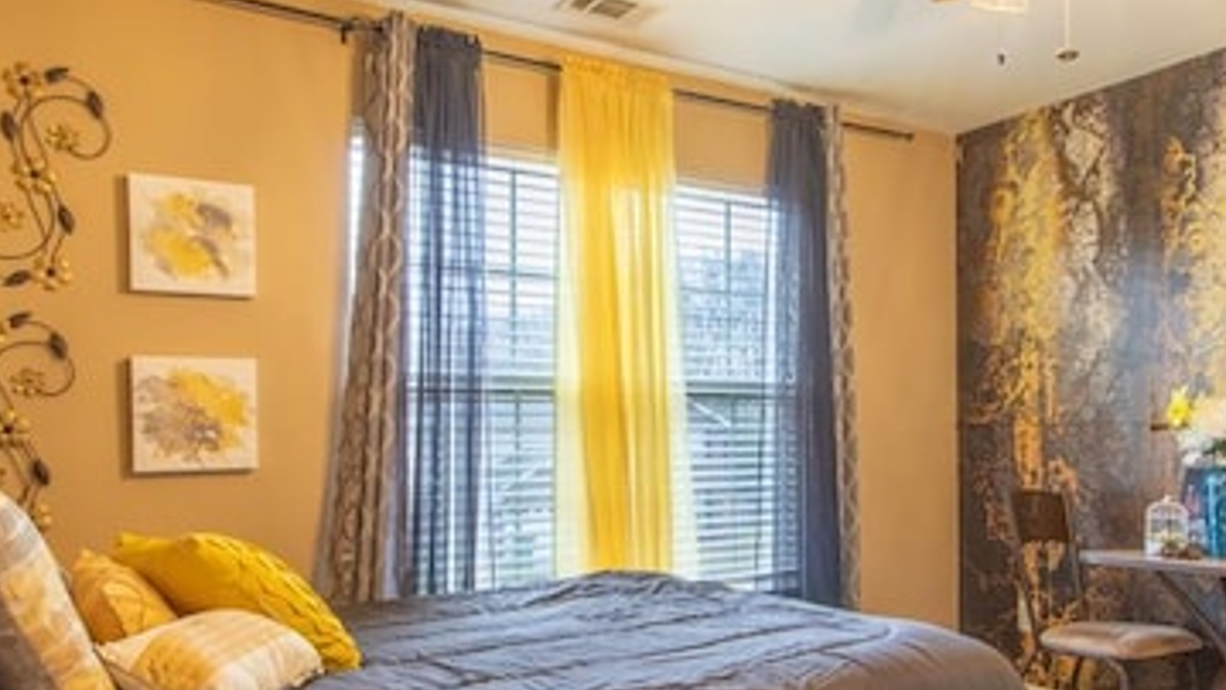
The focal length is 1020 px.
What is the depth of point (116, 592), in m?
1.871
